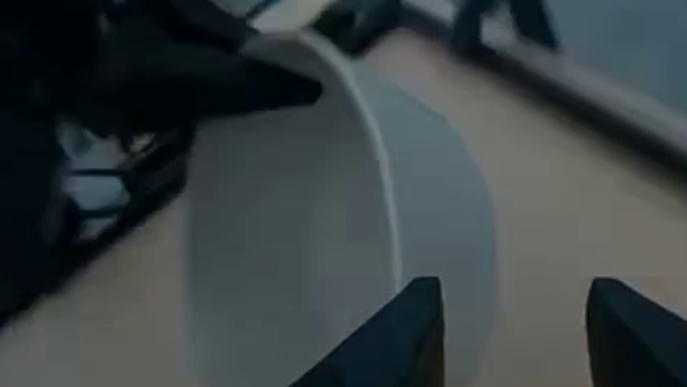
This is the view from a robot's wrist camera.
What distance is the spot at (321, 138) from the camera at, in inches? 11.0 inches
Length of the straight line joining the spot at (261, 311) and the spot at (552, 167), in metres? 0.228 metres
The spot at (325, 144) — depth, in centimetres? 27.9 centimetres
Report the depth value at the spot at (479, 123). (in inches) 19.2 inches
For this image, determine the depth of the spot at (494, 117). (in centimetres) 48.5 centimetres
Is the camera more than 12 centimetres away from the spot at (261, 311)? yes
